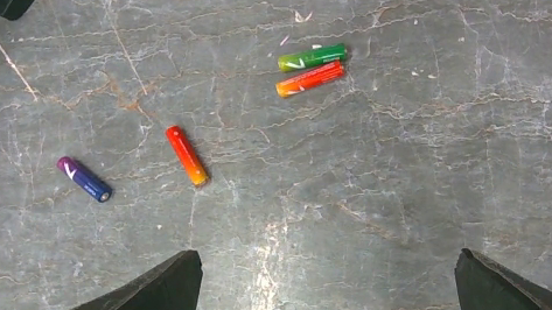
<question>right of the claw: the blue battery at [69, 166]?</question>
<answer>Nope</answer>
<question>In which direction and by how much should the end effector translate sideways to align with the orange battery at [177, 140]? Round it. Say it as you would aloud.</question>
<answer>Ten centimetres left</answer>
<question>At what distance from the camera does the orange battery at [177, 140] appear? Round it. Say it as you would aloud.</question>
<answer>Thirty centimetres</answer>
